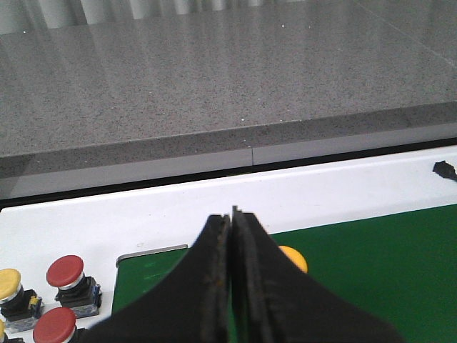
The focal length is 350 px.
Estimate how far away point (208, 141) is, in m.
0.531
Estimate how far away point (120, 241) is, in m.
0.490
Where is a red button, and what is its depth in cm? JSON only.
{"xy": [54, 328], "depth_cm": 32.1}
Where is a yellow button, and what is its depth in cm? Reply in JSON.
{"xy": [10, 276], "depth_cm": 36.9}
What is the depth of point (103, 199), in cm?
56.0
